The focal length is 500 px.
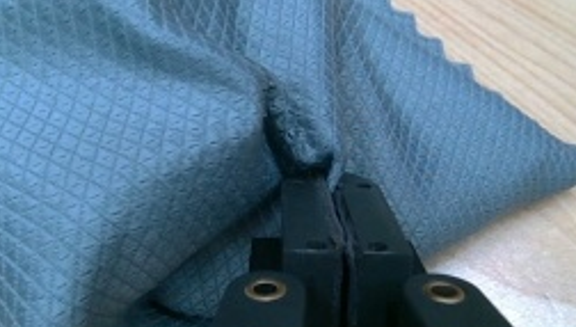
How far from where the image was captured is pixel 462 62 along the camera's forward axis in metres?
0.160

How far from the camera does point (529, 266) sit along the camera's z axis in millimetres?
129

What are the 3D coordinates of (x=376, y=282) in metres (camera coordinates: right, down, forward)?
(0.014, 0.019, 0.076)

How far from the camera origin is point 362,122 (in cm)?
12.9

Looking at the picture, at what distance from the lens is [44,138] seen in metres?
0.090

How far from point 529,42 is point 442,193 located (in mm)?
82

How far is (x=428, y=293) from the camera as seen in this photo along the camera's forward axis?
0.070 m

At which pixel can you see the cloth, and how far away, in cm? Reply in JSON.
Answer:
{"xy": [147, 115], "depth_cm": 9.4}

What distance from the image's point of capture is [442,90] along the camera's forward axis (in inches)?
5.39

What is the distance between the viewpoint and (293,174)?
4.41 inches

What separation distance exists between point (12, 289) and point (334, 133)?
0.073 meters

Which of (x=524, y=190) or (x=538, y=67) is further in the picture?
(x=538, y=67)

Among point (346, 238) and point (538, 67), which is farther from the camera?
point (538, 67)

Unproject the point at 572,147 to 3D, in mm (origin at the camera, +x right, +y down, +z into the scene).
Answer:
(77, -4, 135)

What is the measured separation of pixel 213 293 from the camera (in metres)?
0.104

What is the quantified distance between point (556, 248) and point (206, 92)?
101 millimetres

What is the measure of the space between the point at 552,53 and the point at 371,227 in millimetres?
118

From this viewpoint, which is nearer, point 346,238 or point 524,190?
point 346,238
